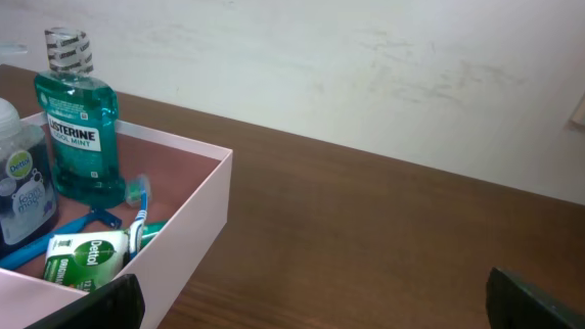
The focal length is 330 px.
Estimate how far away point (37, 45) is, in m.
0.64
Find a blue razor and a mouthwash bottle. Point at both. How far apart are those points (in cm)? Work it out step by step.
Blue razor: pixel (14, 260), depth ≈ 27.1 cm
Mouthwash bottle: pixel (76, 98), depth ≈ 29.1 cm
Offset across the image ≈ 14.2 cm
Depth offset = 29.1 - 27.1 = 2.0 cm
Total distance = √(offset across the image² + depth offset²) = √(14.2² + 2.0²) = 14.3 cm
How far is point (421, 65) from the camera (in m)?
0.54
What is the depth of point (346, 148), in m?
0.62
